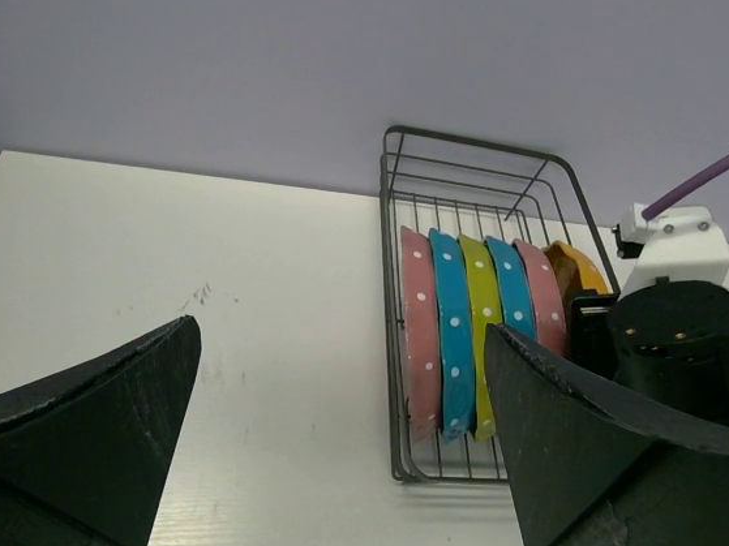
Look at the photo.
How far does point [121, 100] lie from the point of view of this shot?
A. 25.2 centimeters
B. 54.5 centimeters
B

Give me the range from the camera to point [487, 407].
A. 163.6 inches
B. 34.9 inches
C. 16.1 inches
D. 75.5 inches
C

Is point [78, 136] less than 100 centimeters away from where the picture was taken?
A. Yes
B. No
A

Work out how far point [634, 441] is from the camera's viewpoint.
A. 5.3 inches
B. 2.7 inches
B

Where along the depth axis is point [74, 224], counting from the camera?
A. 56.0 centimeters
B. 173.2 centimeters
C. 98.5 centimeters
A

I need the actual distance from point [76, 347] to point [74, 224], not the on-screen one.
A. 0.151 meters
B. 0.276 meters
A

